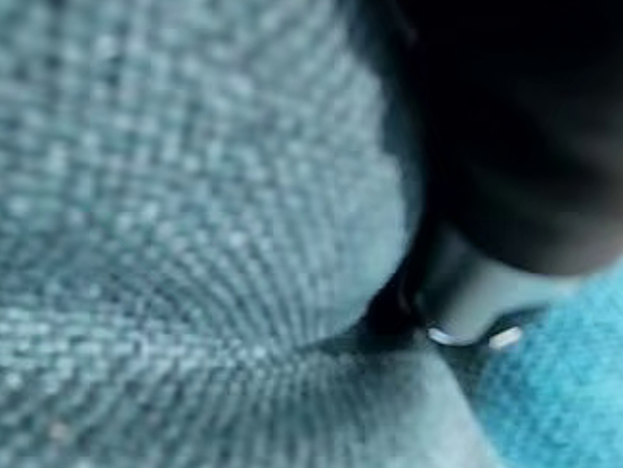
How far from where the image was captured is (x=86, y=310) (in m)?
0.07

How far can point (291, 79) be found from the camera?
0.06 meters

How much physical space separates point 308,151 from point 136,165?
1.9 centimetres

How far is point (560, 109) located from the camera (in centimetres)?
6.5

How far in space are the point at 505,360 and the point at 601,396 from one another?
14 mm

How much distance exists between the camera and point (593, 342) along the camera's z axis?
3.47 inches

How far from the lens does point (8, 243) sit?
0.204 feet

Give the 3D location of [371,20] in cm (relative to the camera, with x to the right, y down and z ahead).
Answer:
(0.7, -2.4, 6.6)

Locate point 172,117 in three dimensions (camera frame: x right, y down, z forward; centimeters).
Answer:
(-1.3, -1.1, 5.9)

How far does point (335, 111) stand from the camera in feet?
0.22

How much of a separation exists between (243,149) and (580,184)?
0.134ft

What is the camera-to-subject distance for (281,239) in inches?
2.79

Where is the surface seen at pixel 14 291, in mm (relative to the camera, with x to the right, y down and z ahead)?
(-31, 6, 65)

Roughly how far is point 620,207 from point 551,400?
33 millimetres

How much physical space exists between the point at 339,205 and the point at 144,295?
2.5 cm

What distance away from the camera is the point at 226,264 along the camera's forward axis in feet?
0.23

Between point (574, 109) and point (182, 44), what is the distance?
42mm

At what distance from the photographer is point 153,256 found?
6.6 centimetres
